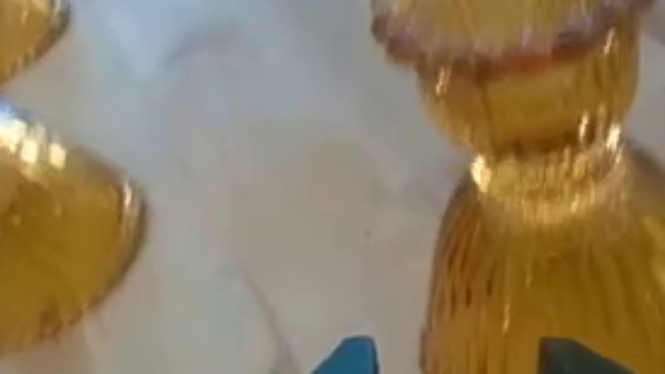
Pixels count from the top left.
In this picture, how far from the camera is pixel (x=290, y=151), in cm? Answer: 25 centimeters
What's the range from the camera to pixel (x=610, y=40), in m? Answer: 0.09 meters
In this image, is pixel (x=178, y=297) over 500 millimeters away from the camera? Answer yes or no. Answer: No
